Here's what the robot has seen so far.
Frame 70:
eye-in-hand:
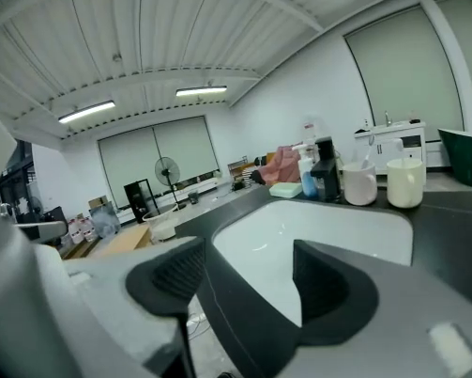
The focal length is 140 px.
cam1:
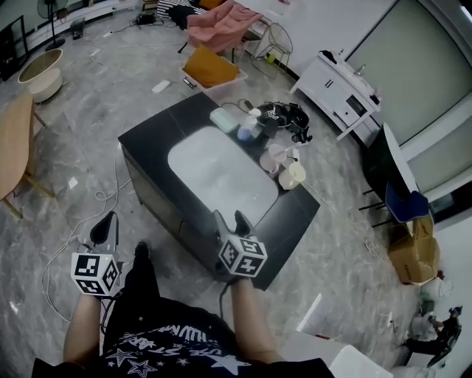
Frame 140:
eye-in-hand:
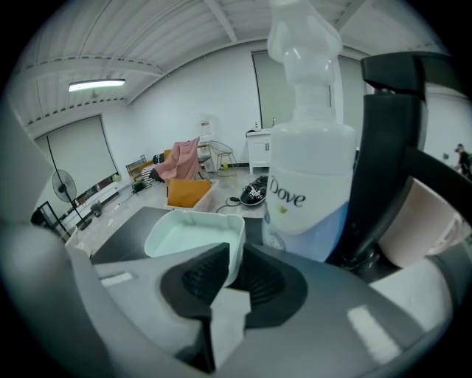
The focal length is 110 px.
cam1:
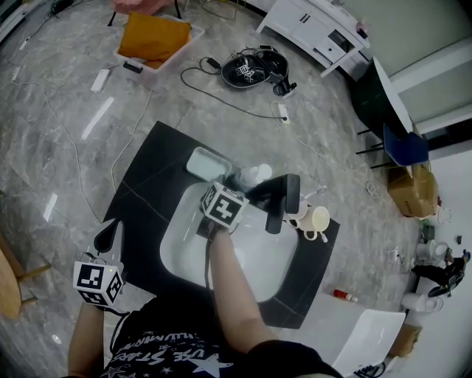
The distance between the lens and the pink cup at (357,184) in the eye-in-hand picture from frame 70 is 0.27 m.
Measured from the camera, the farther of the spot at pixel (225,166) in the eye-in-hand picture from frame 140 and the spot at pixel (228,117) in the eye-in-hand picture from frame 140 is the spot at pixel (225,166) in the eye-in-hand picture from frame 140.
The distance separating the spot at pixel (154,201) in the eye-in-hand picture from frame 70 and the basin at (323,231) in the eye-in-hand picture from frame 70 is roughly 4.30 m.
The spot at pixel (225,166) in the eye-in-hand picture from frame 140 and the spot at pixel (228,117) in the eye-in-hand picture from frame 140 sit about 1.13 m from each other.
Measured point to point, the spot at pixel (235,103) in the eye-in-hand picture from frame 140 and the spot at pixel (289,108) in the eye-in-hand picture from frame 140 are 1.15 m apart.
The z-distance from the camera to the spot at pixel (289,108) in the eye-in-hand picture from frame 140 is 1.92 m.
